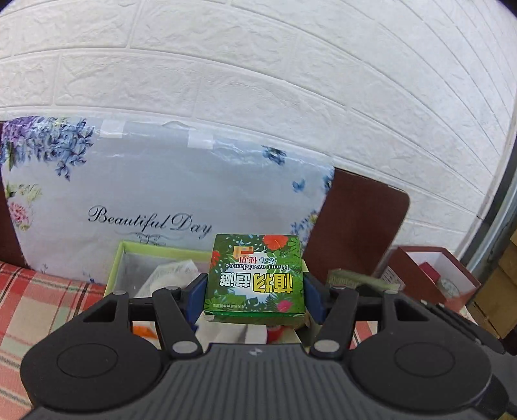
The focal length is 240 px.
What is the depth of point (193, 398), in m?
0.041
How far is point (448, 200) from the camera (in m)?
0.473
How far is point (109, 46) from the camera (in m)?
0.188
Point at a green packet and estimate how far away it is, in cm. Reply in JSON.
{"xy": [255, 280], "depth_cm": 13.8}
